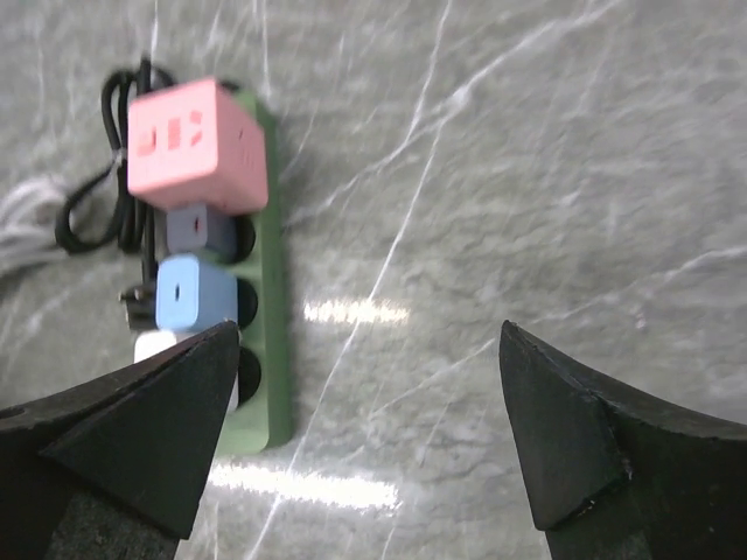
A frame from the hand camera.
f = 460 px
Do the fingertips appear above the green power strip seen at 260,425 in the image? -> Yes
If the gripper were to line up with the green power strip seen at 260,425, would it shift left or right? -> Left
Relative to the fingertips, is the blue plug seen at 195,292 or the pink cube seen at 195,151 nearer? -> The blue plug
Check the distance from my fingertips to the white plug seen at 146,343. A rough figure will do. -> About 15 centimeters
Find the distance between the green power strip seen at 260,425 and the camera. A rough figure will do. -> About 28 centimeters
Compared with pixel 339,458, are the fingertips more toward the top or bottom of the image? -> Top
